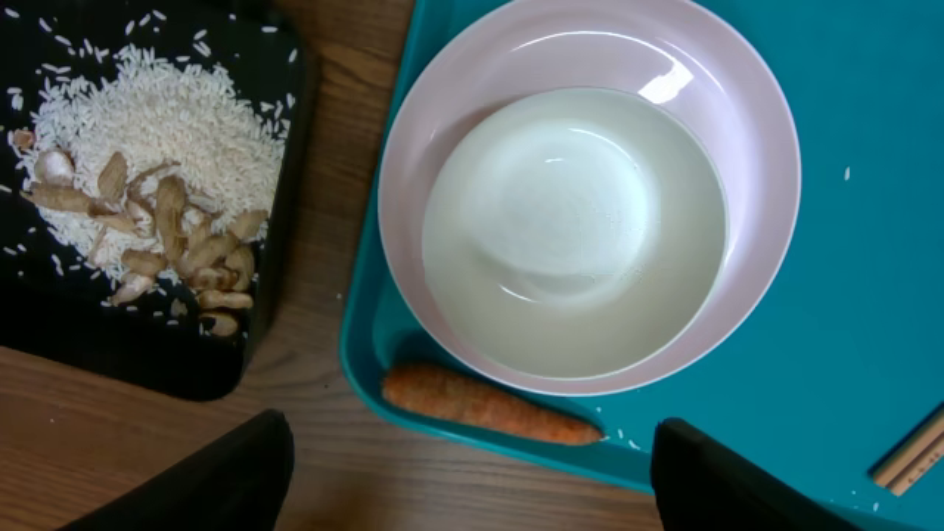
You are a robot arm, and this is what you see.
Compared with the jaws, the white bowl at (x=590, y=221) is off to the right.
The gap from the gripper tips to the orange carrot is around sixteen centimetres.
The forward offset of the white bowl from the gripper's fingertips along the gripper's axis is fifteen centimetres.
